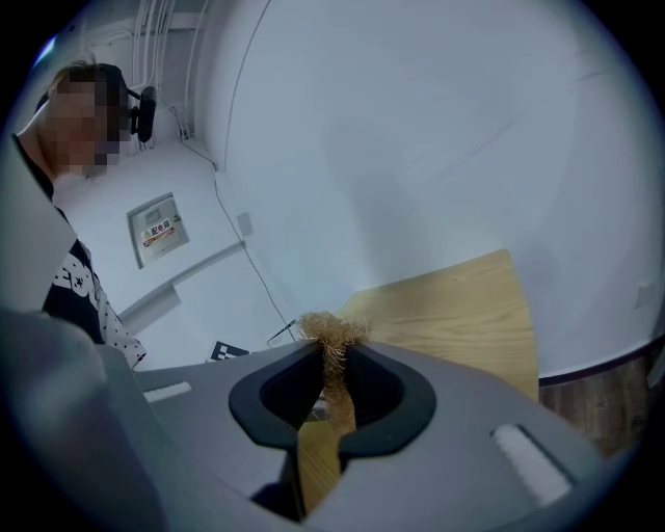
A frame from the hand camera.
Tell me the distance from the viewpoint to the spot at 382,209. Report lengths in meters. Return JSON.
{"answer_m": 0.462}
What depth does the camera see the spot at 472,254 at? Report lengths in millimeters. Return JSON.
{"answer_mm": 344}
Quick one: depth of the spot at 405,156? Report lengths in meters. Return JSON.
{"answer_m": 0.343}
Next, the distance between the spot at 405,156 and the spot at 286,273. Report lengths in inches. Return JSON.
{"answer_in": 40.9}
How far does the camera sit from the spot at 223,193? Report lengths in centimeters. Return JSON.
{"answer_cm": 115.0}
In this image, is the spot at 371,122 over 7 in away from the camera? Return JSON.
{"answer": true}
